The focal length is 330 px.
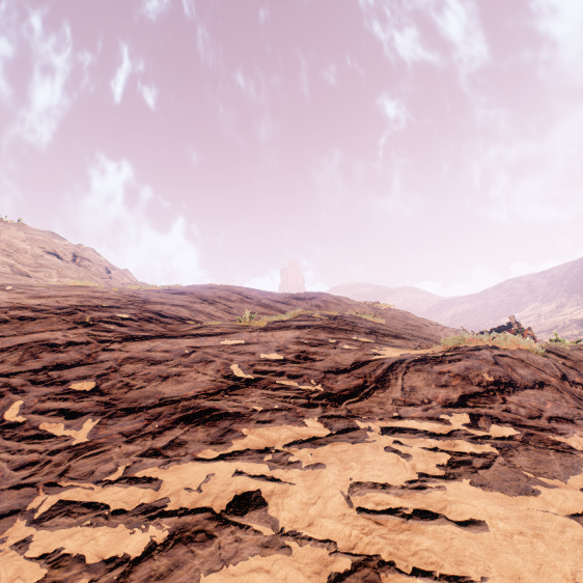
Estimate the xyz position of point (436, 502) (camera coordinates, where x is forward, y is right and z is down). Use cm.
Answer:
(232, 101, 148)

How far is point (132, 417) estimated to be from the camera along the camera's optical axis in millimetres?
4203

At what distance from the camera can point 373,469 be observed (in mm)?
2771

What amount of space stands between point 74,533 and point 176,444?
49.5 inches

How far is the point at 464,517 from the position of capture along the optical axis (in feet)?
7.00

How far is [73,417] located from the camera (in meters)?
4.28

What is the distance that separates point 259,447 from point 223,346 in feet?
11.3

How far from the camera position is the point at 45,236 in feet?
96.1

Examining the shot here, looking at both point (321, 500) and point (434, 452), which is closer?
point (321, 500)

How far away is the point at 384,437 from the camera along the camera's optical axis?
342cm

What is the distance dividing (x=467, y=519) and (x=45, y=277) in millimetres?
28732

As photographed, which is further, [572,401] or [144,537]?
[572,401]

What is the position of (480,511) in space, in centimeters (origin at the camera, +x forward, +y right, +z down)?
(219, 125, 146)

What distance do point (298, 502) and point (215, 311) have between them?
9.29 metres

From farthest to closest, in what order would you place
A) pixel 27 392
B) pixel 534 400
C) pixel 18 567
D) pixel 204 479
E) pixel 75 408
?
pixel 27 392, pixel 75 408, pixel 534 400, pixel 204 479, pixel 18 567

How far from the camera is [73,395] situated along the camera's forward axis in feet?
15.9

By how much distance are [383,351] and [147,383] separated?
178 inches

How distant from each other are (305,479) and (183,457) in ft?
4.19

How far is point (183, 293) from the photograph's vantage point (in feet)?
41.1

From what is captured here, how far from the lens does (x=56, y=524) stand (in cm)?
241

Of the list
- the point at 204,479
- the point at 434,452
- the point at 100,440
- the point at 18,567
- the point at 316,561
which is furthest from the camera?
the point at 100,440

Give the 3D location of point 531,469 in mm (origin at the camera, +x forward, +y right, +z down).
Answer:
(2747, 1994, 1482)

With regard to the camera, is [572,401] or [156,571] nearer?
[156,571]
